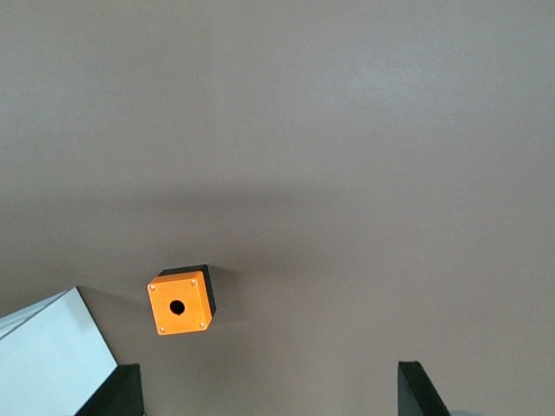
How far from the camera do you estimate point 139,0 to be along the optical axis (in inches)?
23.59

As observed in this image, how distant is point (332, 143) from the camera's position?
611 millimetres

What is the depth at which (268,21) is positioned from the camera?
0.588 metres

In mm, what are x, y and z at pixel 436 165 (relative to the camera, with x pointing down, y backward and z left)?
(-59, -603, -224)

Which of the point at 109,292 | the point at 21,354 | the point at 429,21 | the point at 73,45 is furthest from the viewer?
the point at 109,292

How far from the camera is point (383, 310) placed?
2.139 feet

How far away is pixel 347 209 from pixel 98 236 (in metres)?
0.377

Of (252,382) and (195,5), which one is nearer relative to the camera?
(195,5)

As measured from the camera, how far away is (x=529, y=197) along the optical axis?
59.8cm

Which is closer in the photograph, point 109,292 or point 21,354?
point 21,354

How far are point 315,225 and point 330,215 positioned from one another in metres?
0.026

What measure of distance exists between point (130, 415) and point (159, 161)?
1.742 ft

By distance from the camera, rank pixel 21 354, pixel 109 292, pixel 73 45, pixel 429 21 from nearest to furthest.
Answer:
1. pixel 21 354
2. pixel 429 21
3. pixel 73 45
4. pixel 109 292

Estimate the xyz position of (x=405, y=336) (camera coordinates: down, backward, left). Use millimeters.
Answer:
(198, -657, -197)

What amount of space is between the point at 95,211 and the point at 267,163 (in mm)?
271

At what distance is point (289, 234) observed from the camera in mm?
642

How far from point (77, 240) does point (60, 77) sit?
0.786 feet

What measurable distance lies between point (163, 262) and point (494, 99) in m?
0.530

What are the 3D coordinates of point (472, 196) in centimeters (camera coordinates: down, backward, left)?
(-1.7, -60.6, -27.7)

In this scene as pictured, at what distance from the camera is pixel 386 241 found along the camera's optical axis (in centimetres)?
63.1

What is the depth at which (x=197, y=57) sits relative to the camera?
1.990ft

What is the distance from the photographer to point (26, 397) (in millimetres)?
508

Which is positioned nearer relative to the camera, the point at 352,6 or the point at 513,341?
the point at 352,6
